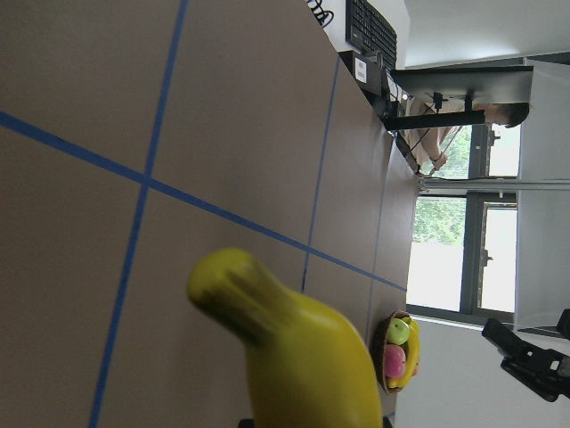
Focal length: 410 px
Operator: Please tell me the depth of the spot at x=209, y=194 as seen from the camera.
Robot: The spot at x=209, y=194 sits about 0.518 m away.
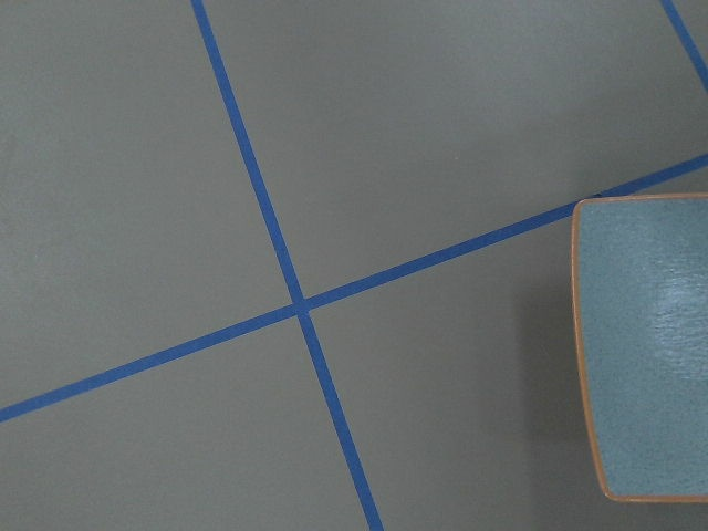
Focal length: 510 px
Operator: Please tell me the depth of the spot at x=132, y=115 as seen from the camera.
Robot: The spot at x=132, y=115 sits about 0.457 m away.
